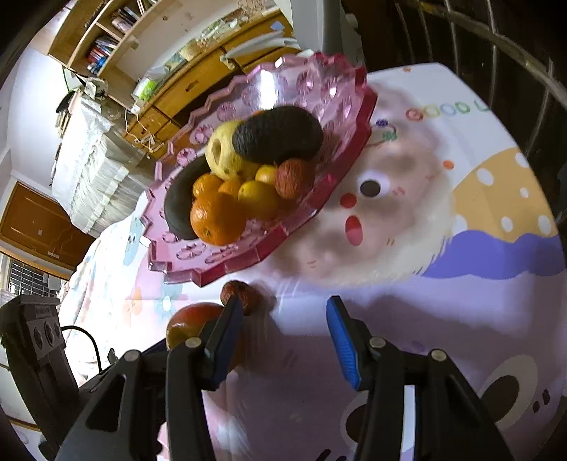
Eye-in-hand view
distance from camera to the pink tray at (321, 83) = 6.8 in
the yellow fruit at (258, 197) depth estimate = 6.6 in
